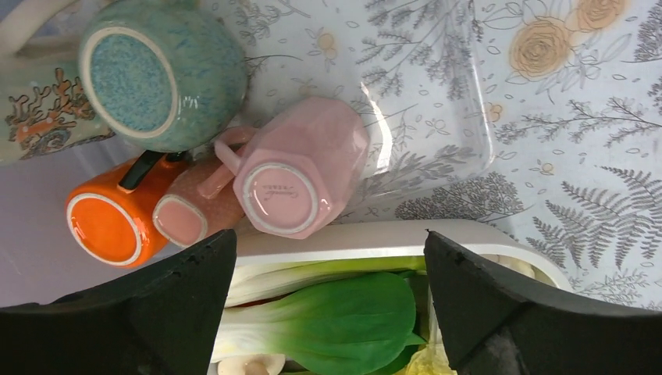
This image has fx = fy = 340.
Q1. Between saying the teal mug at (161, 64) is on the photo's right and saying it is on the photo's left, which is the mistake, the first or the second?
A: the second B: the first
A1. B

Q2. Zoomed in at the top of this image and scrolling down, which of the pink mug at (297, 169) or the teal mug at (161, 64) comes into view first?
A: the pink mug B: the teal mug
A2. B

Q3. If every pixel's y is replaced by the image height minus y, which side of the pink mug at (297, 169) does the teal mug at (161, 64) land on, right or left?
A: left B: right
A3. A

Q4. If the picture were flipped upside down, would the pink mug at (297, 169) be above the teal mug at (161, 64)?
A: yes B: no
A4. A

